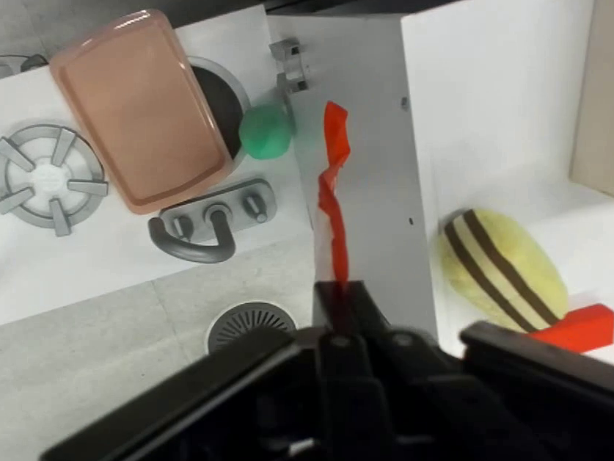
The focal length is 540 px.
Q1. The oven mitt located at (x=500, y=271) — how long is it? No need to be exact.
A1. I'd say 9 cm.

Q2. Find the true width of the oven mitt located at (x=500, y=271). No need to be exact.
A2. I'd estimate 5 cm.

Q3. Can you tell how far the oven mitt located at (x=500, y=271) is from the camera? No need to be exact.
A3. That's 31 cm.

